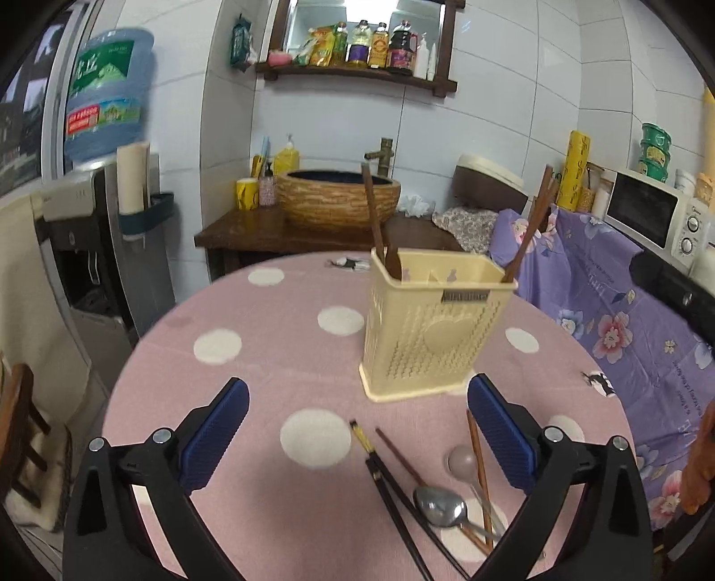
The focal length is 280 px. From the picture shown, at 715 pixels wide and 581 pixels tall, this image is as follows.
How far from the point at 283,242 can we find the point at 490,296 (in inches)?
22.16

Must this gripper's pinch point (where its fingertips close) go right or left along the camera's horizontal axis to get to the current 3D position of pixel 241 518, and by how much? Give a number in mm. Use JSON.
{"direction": "left", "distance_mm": 99}

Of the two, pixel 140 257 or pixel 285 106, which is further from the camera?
pixel 285 106

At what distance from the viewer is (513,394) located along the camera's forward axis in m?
0.315

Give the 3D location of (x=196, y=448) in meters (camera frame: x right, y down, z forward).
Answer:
(-0.047, 0.043, 0.061)

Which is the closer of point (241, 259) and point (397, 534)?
point (397, 534)

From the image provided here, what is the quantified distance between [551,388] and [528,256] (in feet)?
1.547

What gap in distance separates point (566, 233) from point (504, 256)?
1.567 ft

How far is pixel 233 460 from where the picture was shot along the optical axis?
0.688 feet

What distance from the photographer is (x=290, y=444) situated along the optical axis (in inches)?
9.37

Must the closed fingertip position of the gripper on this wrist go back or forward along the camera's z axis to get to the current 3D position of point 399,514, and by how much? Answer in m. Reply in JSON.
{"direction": "forward", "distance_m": 0.053}

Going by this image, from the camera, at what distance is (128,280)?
0.559 m

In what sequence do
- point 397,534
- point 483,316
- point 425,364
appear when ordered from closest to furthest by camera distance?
point 397,534 → point 483,316 → point 425,364

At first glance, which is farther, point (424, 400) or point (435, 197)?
point (435, 197)

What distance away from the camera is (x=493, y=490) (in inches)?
7.97

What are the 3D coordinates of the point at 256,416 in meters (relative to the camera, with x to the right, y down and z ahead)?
(-0.108, 0.123, 0.259)

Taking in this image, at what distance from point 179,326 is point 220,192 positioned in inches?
23.95

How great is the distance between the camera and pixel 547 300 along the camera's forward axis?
69.1 cm

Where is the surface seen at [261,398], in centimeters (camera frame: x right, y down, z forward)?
(-10.8, 11.0, 28.0)

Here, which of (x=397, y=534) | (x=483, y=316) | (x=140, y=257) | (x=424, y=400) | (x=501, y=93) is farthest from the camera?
(x=501, y=93)

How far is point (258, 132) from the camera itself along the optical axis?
35.75 inches

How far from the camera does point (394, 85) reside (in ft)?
2.682

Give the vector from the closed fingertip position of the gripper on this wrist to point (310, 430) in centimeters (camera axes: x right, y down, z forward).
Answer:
(-4.8, 9.8, 12.6)

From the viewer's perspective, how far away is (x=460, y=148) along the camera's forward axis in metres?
0.954

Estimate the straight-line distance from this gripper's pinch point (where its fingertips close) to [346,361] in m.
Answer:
0.222

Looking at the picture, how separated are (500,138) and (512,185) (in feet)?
0.980

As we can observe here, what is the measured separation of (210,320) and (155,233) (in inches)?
21.42
